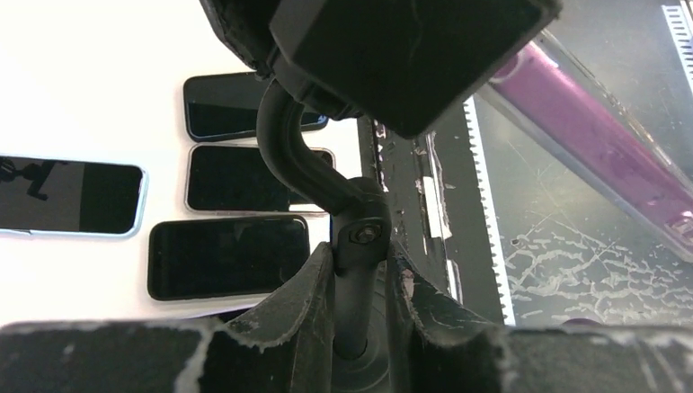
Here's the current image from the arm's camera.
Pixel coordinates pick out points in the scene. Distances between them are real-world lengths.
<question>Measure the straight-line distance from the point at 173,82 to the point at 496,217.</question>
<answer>approx 0.388 meters</answer>
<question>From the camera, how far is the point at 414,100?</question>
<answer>The camera is 0.077 meters from the point at 414,100.</answer>
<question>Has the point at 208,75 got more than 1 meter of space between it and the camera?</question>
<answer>nope</answer>
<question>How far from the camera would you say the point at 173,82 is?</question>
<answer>0.434 meters from the camera.</answer>
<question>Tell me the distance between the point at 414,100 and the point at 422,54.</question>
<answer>I get 0.009 meters.</answer>
